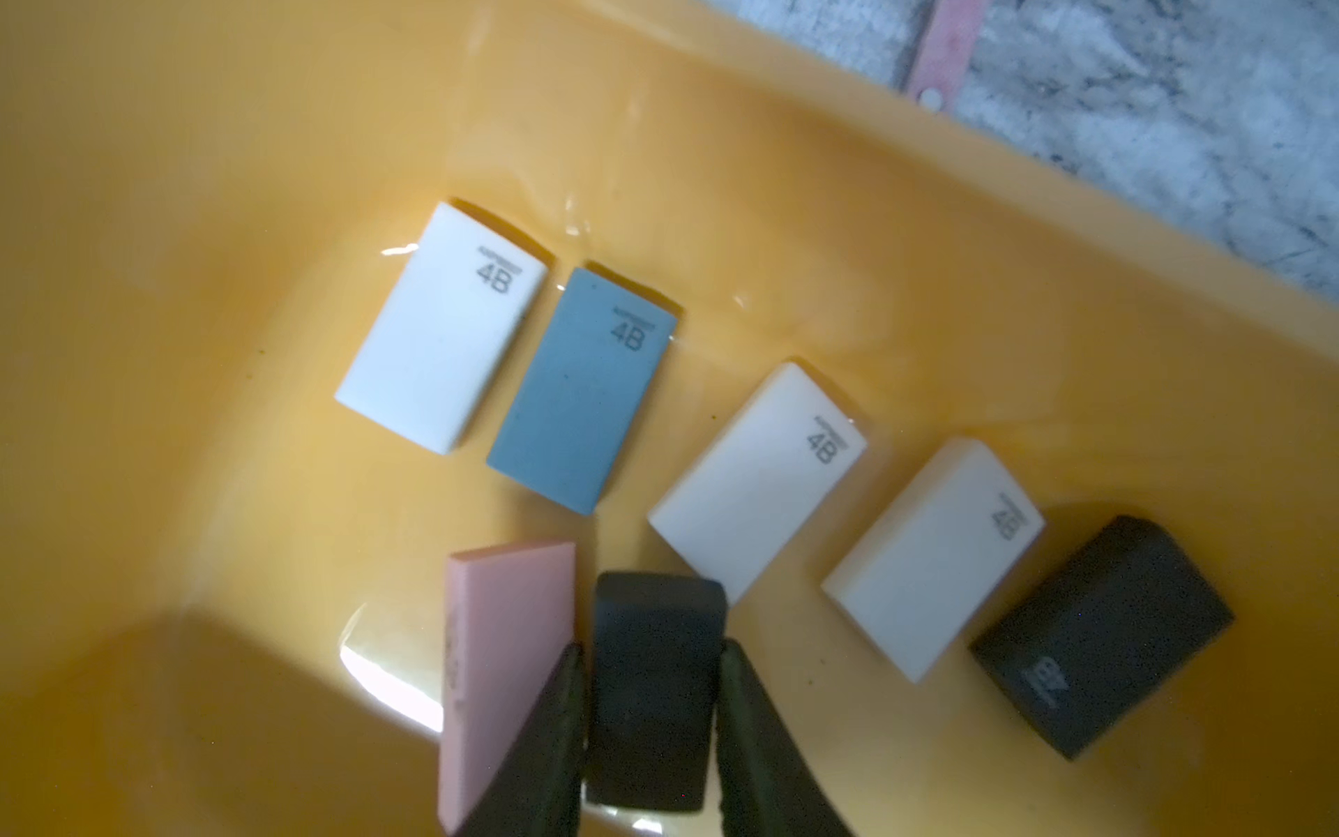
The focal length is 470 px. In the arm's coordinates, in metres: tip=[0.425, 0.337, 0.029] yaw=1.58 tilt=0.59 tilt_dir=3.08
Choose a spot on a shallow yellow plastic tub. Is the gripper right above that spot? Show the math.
Shallow yellow plastic tub: at (217, 216)
Where the gripper would land: (655, 674)
Offset right in the picture ≈ -0.077 m
Offset up in the picture ≈ 0.079 m
Picture right, in the arm's axes = (cos(yaw), sin(yaw)) = (cos(1.58), sin(1.58)) = (-0.009, 1.000)
Picture up, in the arm's axes = (-sin(yaw), cos(yaw)) = (-1.000, -0.009)
Move = offset right × picture right + offset up × picture up = -0.077 × (-0.009, 1.000) + 0.079 × (-1.000, -0.009) = (-0.078, -0.078) m
Target = tip + move = (0.425, 0.337) + (-0.078, -0.078) = (0.347, 0.259) m
Length of the move = √((-0.078)² + (-0.078)²) = 0.110 m
Lined up (within 0.02 m)? 0.110 ≥ 0.02, so no
